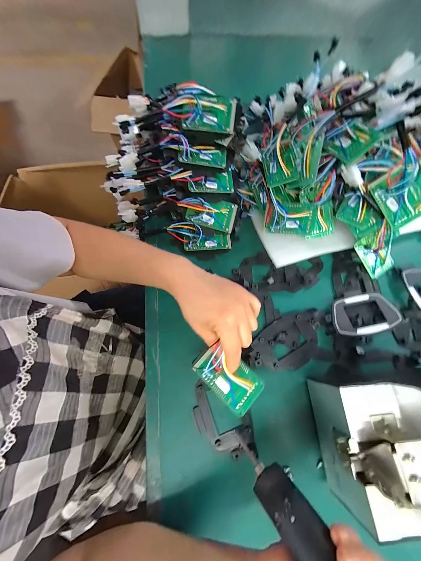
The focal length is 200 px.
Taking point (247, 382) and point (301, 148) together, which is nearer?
point (247, 382)

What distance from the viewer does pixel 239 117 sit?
30.7cm

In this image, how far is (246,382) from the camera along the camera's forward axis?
0.25m

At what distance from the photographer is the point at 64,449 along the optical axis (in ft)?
0.75

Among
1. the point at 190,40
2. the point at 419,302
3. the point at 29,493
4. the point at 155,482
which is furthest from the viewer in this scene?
the point at 190,40

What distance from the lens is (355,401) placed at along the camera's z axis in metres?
0.21

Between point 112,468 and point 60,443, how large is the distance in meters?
0.16

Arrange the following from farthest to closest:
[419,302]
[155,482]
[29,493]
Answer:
[419,302], [155,482], [29,493]

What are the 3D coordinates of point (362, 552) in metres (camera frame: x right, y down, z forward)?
(0.106, 0.191, 0.141)

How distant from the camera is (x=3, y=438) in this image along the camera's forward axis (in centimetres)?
16.9

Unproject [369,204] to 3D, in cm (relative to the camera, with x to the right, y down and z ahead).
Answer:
(24.7, -11.8, 31.2)

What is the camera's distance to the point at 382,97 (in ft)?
0.91

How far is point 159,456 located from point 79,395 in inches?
5.06

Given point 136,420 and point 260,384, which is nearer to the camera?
point 260,384

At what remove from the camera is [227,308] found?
0.22m

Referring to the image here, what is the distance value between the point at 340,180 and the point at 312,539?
415 millimetres

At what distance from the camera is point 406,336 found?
0.31 meters

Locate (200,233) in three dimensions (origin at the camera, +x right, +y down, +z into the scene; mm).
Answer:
(-17, -80, 343)

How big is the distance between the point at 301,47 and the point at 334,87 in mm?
736

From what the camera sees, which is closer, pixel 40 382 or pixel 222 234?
pixel 40 382

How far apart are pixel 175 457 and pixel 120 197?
407 mm

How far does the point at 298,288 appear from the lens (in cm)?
32.7

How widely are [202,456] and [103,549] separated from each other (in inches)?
4.85
